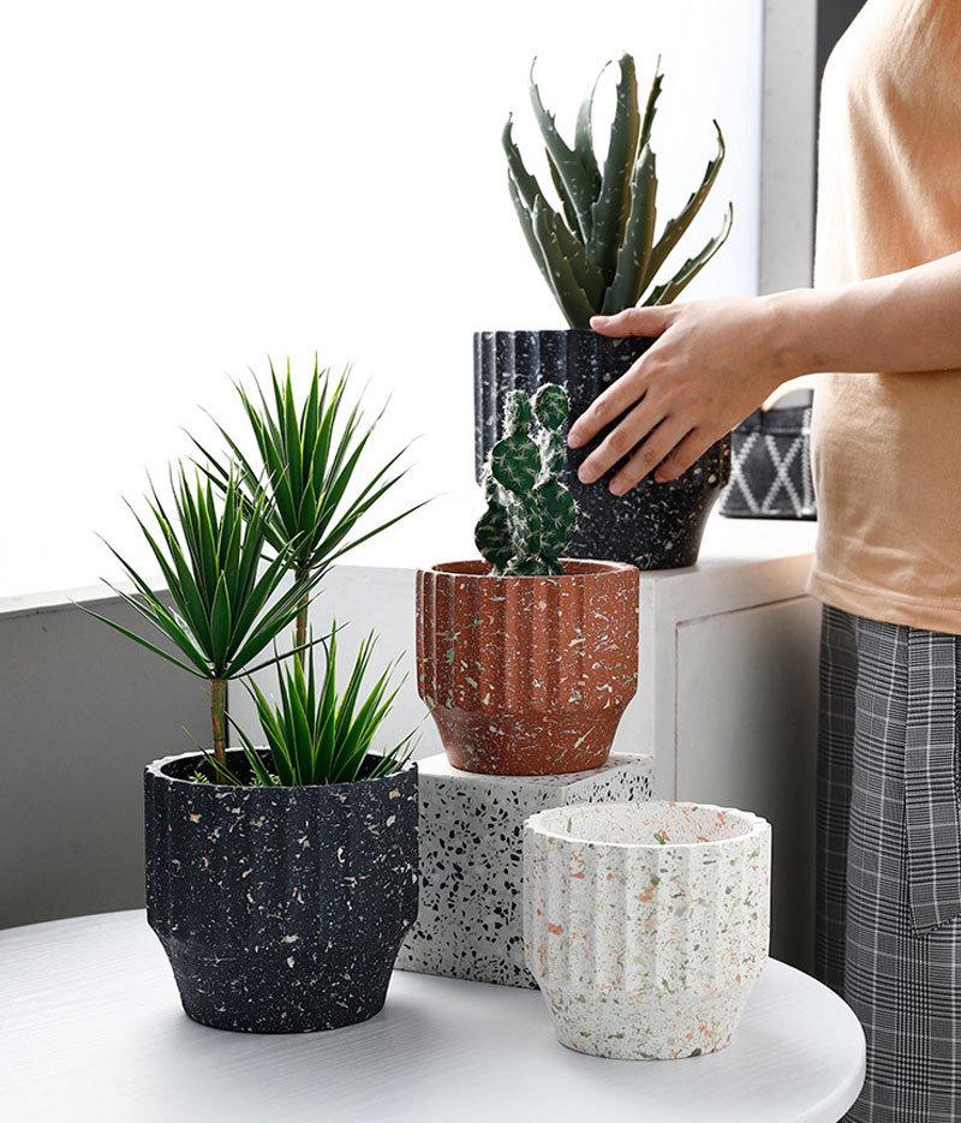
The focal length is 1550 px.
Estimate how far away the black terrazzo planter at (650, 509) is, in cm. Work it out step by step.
Edge pixels: (474, 450), (731, 450)
Physical size: about 20.3 cm
Apparent size = 731 - 474 = 257 px
Depth = focal length * physical size / apparent size = 1550 * 20.3 / 257 = 122.4 cm
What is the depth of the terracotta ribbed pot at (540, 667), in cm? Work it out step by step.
Edge pixels: (416, 667), (638, 667)
Physical size: about 12.9 cm
Apparent size = 638 - 416 = 222 px
Depth = focal length * physical size / apparent size = 1550 * 12.9 / 222 = 90.1 cm
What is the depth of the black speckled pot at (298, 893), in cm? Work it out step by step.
Edge pixels: (203, 752), (203, 1025)
Physical size: about 14.0 cm
Apparent size = 1025 - 752 = 273 px
Depth = focal length * physical size / apparent size = 1550 * 14.0 / 273 = 79.5 cm
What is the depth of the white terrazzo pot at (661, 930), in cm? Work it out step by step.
Edge pixels: (646, 802), (646, 1060)
Physical size: about 12.7 cm
Apparent size = 1060 - 802 = 258 px
Depth = focal length * physical size / apparent size = 1550 * 12.7 / 258 = 76.3 cm
